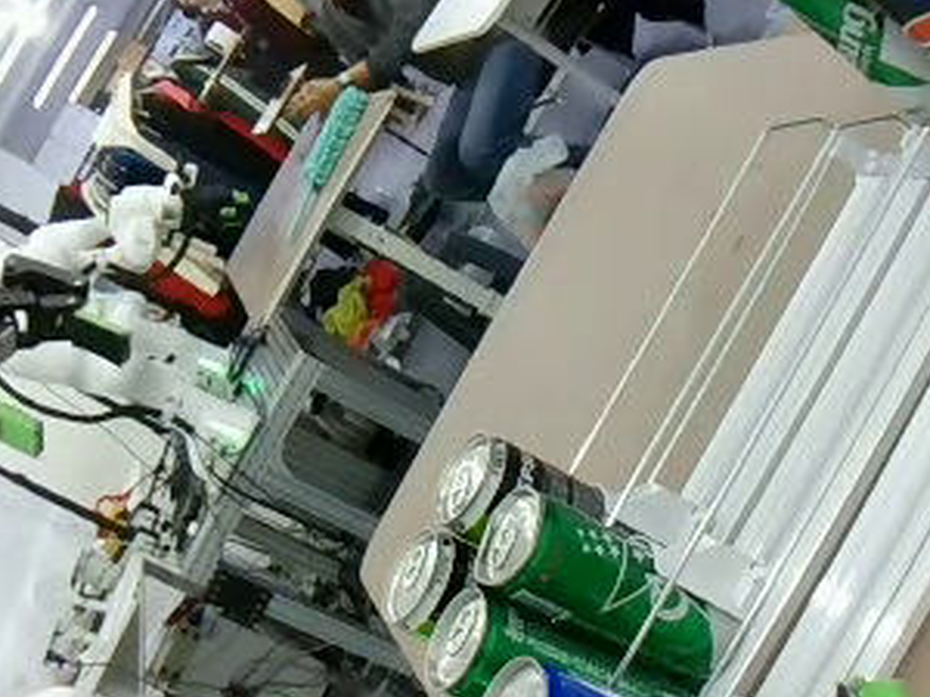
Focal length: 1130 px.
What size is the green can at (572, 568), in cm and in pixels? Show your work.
Real size ≈ 12.9 cm
Endpoints: (487, 526), (717, 641)
Apparent size = √((717 - 487)² + (641 - 526)²) = 257 px
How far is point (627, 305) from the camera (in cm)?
86.4
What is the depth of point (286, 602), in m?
2.85
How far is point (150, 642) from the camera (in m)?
2.86
